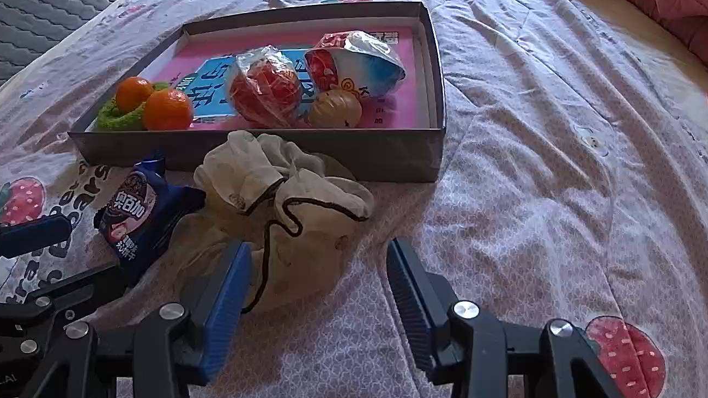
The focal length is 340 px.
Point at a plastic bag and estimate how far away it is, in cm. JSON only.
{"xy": [262, 82], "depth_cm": 19.9}
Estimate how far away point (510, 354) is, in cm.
6.2
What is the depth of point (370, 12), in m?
0.34
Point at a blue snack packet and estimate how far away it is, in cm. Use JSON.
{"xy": [144, 210], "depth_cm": 16.1}
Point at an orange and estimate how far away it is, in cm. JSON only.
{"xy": [168, 109], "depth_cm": 22.5}
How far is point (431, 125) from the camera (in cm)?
20.5
